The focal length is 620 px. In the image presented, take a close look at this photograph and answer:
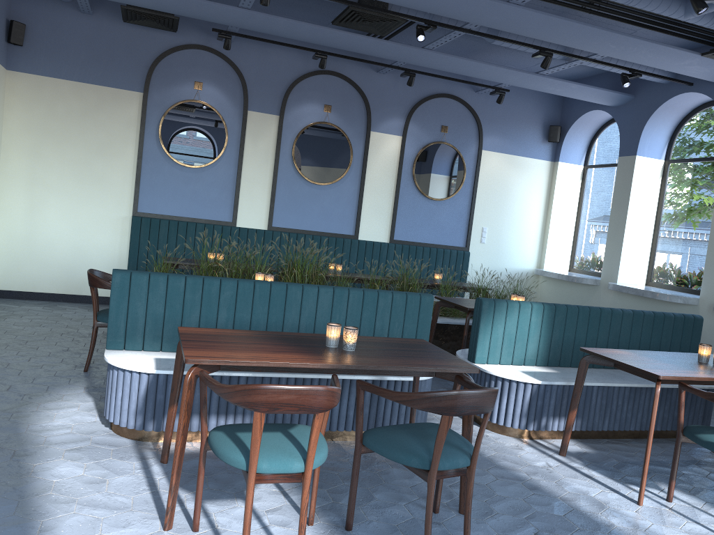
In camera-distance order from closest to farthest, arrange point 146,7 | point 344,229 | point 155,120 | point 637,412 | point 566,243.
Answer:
point 637,412 → point 146,7 → point 155,120 → point 344,229 → point 566,243

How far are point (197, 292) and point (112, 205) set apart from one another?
171 inches

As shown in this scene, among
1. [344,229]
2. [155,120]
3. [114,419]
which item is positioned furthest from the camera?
[344,229]

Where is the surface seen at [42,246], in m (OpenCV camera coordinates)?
(-3.81, -0.26, 7.50)

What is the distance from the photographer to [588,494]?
11.8 feet

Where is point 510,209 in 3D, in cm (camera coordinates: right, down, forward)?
(235, -90, 951)

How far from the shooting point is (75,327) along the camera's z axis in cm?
632

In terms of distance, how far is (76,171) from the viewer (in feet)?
24.7

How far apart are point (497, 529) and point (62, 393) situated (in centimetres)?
303

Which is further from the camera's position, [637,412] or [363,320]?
[637,412]

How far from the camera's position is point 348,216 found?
342 inches

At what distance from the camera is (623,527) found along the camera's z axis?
3225mm

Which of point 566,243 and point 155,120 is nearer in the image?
point 155,120

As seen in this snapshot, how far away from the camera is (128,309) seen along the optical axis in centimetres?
385

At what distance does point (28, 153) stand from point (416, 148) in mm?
5025

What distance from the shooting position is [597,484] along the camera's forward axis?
377cm

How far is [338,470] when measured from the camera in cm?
353

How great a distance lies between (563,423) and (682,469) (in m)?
0.81

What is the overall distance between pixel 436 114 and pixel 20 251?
18.9 feet

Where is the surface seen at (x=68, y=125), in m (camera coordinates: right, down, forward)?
(-3.47, -1.72, 7.44)

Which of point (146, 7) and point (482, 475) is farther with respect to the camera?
point (146, 7)

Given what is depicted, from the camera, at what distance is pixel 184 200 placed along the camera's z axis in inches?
313

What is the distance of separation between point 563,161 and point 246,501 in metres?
8.47
